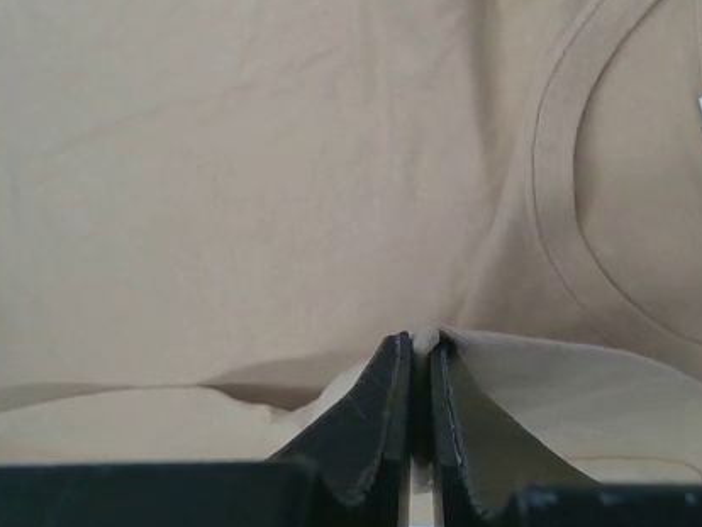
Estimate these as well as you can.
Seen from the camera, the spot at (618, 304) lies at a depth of 27.8 cm.
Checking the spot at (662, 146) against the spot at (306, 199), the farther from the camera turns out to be the spot at (306, 199).
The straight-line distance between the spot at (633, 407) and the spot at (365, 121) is 19.0 cm.
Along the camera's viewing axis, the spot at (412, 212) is 32.5 cm out.
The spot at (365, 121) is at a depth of 33.2 cm.
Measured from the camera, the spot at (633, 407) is 21.0 cm away.
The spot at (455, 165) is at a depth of 31.0 cm.
